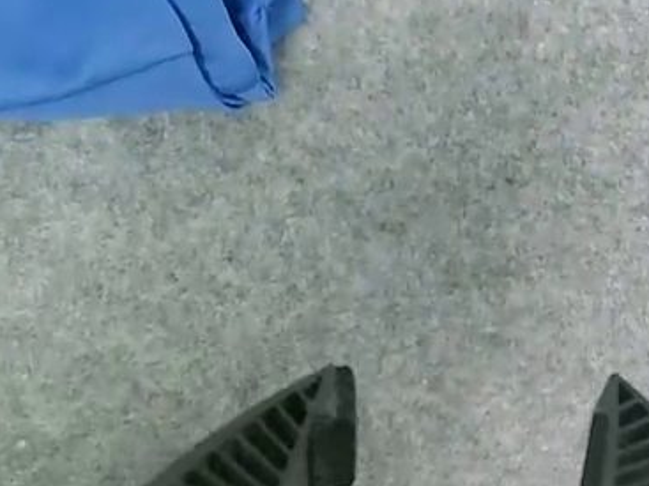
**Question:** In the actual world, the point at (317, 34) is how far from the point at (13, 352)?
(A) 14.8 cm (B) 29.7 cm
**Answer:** (A)

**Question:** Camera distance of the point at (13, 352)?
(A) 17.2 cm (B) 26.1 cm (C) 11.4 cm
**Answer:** (B)

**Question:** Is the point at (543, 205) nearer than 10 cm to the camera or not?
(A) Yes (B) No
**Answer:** (B)

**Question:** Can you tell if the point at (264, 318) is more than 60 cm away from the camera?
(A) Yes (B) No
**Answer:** (B)

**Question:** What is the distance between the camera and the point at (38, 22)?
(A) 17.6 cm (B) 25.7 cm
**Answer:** (B)

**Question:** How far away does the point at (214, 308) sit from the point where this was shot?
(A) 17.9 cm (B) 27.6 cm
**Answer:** (B)

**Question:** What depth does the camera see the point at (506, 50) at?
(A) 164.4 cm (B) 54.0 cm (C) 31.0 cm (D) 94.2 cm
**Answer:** (C)

